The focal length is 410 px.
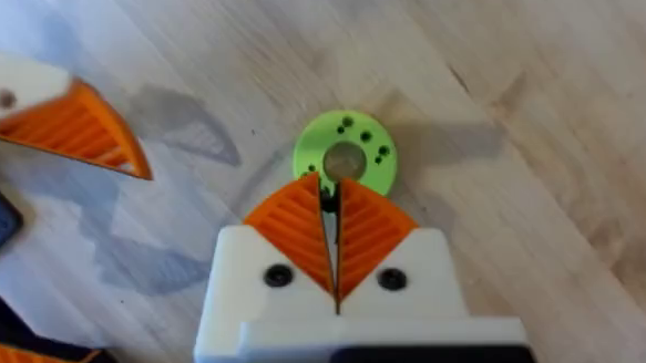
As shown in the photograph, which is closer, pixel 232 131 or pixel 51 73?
pixel 51 73

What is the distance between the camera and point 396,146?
1.170 feet

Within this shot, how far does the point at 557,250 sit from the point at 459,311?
29.4cm

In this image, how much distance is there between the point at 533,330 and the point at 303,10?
35.6 cm

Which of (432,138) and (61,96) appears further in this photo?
(432,138)

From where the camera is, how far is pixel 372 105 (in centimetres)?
35.2

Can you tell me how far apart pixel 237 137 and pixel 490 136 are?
0.223 metres

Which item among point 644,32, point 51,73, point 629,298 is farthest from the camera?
point 629,298

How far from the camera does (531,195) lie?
0.359 meters

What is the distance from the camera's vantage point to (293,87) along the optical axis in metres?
0.351

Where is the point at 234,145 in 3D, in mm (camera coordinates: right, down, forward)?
(-79, -32, 361)

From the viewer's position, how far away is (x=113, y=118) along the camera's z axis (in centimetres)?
20.2

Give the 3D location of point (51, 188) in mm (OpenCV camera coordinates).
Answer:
(-246, 6, 372)

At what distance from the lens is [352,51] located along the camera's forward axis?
345 mm

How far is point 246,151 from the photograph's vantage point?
0.361m

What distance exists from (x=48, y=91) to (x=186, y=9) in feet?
0.598

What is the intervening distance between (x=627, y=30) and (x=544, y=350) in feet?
0.964

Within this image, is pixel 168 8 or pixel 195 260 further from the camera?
pixel 195 260

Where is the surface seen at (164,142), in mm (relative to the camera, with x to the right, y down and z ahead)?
(-141, -35, 362)

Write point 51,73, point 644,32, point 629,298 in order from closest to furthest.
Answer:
point 51,73, point 644,32, point 629,298

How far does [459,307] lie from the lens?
0.128 metres

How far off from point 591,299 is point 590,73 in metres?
0.204

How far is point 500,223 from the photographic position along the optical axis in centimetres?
36.4
